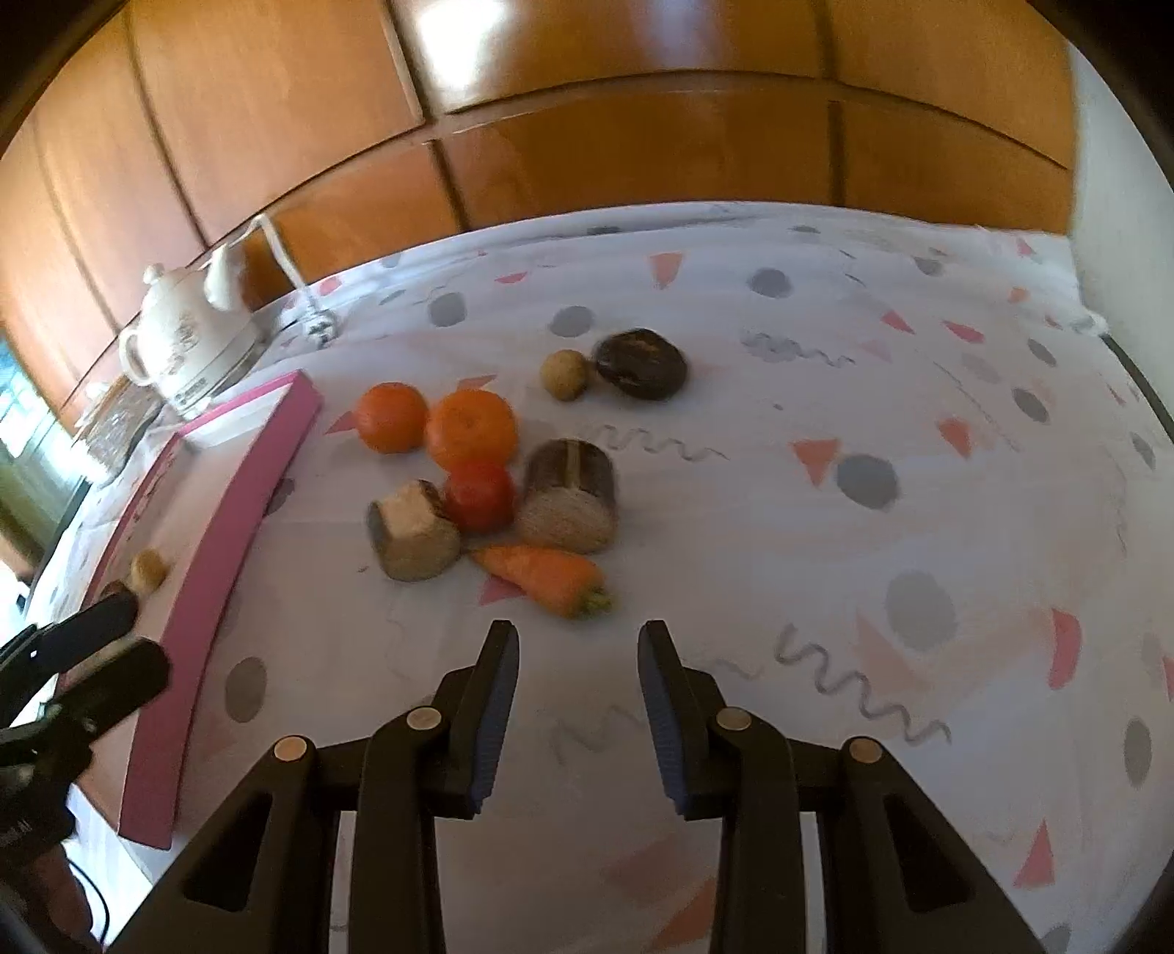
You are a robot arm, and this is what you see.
Query: Rebuilding this photo as paper cutout layers, should the carrot be placed in front of the small yellow fruit at x=564, y=372?
Result: yes
Query: Would the lens need a shorter focus distance for the small yellow fruit at x=564, y=372 than for the carrot?
Result: no
Query: Sweeping a ruler's edge top-to-bottom across the picture, which object does it meet first, the small yellow fruit at x=564, y=372 or the carrot?
Result: the small yellow fruit
